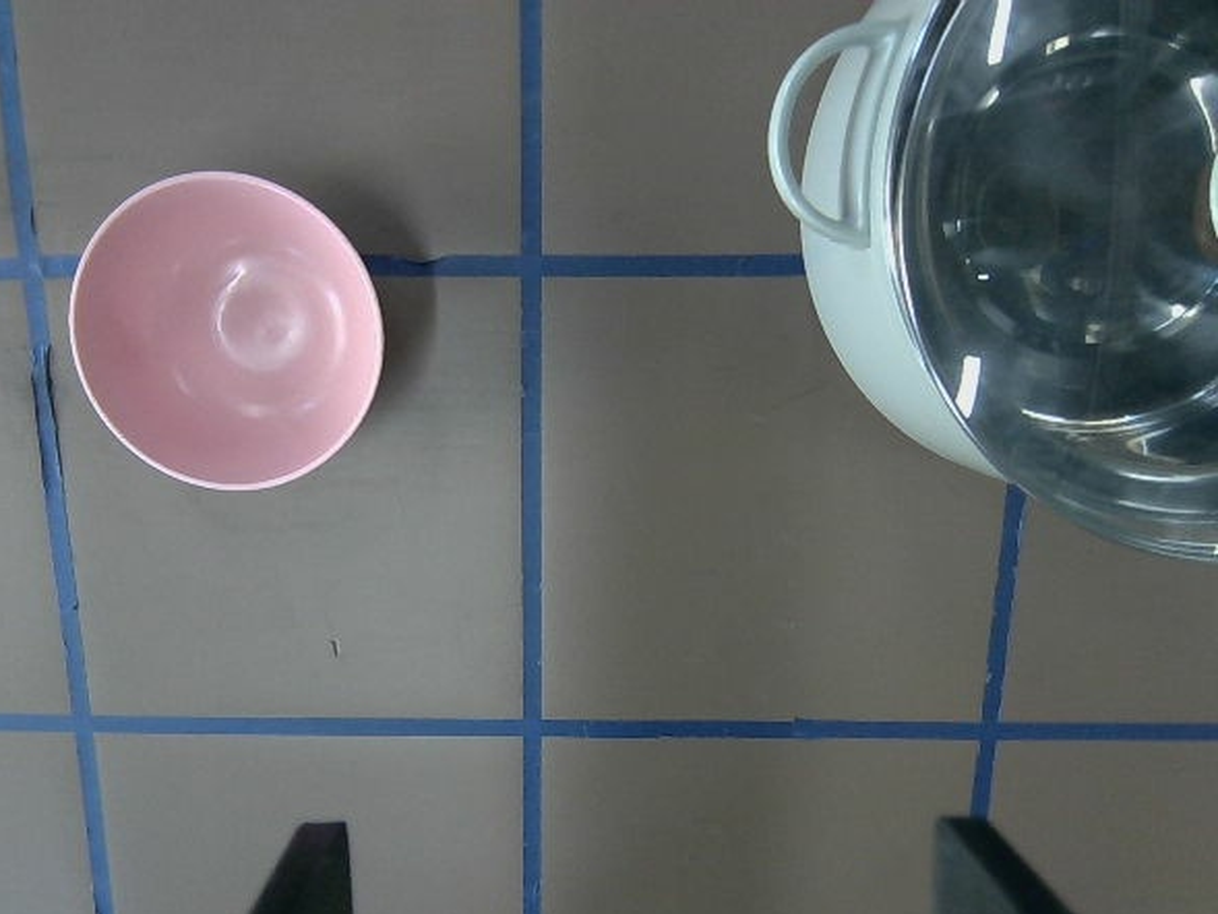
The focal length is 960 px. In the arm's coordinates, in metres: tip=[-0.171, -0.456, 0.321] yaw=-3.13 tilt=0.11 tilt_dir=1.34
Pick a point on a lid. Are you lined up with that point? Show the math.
Lid: at (1055, 180)
Where the gripper would land: (604, 478)
Offset right in the image ≈ 0.189 m
Offset up in the image ≈ 0.136 m
Image right, in the arm's axes = (cos(yaw), sin(yaw)) = (cos(-3.13), sin(-3.13)) = (-1.000, -0.012)
Image up, in the arm's axes = (-sin(yaw), cos(yaw)) = (0.012, -1.000)
Move = offset right × image right + offset up × image up = 0.189 × (-1.000, -0.012) + 0.136 × (0.012, -1.000) = (-0.187, -0.138) m
New position = tip + move = (-0.171, -0.456) + (-0.187, -0.138) = (-0.358, -0.594) m
Distance to move = √((-0.187)² + (-0.138)²) = 0.232 m
Lined up (within 0.02 m)? 0.232 ≥ 0.02, so no
